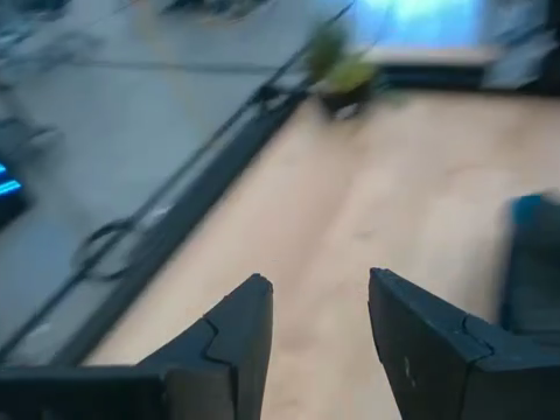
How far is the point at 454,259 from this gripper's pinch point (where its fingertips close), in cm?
30.1

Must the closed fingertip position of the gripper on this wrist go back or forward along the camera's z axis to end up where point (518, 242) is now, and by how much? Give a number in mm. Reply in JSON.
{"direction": "forward", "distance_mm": 159}

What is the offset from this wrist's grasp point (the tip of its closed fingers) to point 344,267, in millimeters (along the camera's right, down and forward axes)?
(55, 38, 274)

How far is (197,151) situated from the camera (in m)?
2.205

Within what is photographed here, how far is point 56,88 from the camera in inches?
129.29

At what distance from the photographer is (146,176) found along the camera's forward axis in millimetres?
2116

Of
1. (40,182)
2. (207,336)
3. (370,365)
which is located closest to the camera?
(207,336)

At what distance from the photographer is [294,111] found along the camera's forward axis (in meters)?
0.626

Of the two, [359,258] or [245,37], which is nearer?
[359,258]

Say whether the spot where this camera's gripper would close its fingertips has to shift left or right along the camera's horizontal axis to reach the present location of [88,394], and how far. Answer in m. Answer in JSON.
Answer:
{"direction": "left", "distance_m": 0.029}

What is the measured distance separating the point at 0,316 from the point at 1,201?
68.1cm

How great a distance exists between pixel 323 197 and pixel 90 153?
234.1 cm

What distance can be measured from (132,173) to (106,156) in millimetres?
312

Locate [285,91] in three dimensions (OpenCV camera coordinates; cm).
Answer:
(0.9, -20.0, 63.9)

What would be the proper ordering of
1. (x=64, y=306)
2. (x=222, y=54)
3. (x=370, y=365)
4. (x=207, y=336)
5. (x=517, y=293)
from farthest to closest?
(x=222, y=54)
(x=64, y=306)
(x=370, y=365)
(x=517, y=293)
(x=207, y=336)

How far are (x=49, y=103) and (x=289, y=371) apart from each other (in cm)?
351.4

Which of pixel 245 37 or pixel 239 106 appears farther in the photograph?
pixel 245 37

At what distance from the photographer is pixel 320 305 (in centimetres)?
35.7

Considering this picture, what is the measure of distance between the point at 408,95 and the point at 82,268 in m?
1.592

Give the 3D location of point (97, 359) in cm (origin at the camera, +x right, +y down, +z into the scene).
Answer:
(-17.4, 14.3, 35.7)

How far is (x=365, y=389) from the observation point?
0.966ft

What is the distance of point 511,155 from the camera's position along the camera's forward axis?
0.451 meters

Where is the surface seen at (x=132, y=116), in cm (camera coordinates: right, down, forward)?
(-104.9, -66.8, 268.7)

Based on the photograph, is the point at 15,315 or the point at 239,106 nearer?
the point at 15,315

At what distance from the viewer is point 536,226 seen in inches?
9.93

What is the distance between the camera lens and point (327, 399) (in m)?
0.294

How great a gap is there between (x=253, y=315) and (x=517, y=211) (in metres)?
0.304
